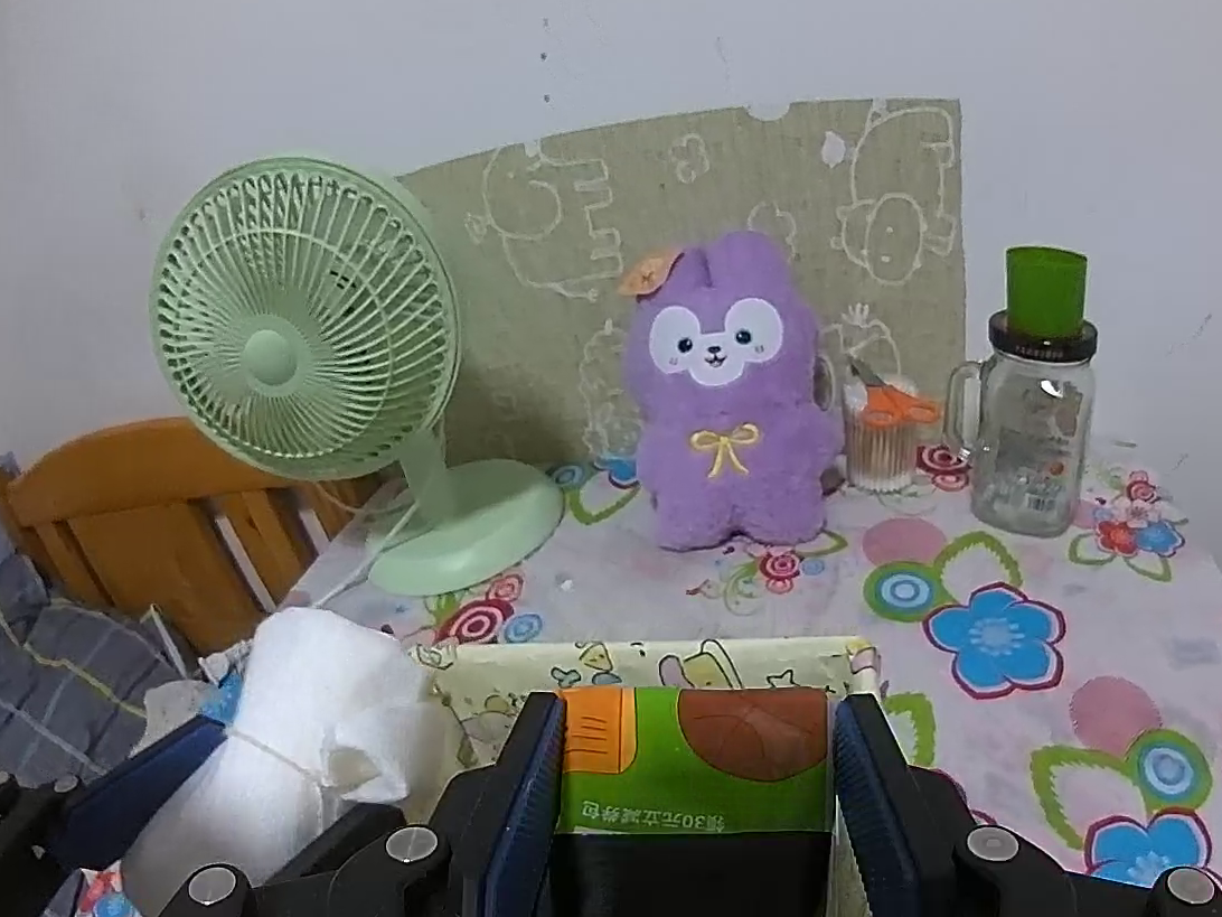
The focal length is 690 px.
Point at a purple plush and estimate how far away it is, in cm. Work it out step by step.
Location: (721, 348)
Edge pixels: (639, 404), (813, 381)
Span in pixels = √((813 - 639)² + (404 - 381)²) = 176 px
Real span ≈ 11.9 cm
Distance = focal length · real span / span in pixels = 690 · 11.9 / 176 = 46.7 cm
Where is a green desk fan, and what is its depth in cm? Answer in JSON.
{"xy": [304, 308], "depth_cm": 31.6}
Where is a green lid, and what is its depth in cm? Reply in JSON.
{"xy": [1044, 283], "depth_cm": 35.0}
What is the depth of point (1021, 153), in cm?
41.1
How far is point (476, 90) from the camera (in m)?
0.432
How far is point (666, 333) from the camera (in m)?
0.455
